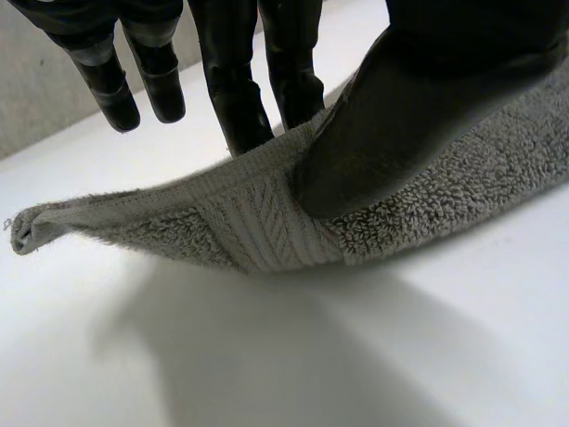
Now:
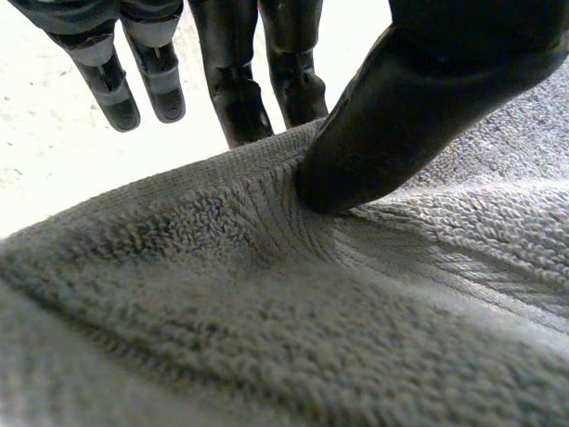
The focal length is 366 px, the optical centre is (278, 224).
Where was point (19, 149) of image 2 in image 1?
out of view
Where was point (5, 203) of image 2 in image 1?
out of view
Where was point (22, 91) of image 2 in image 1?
out of view
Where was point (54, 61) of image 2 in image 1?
out of view
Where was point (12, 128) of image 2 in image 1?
out of view
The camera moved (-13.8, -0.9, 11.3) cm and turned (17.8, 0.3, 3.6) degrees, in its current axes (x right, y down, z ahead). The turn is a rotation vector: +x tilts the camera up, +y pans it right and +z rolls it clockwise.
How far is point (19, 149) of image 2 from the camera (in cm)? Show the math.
In image 1: out of view, so can't triangulate
Depth by eye: about 45.0 cm
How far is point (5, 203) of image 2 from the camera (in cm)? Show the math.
In image 1: out of view, so can't triangulate
Depth by eye: about 44.7 cm
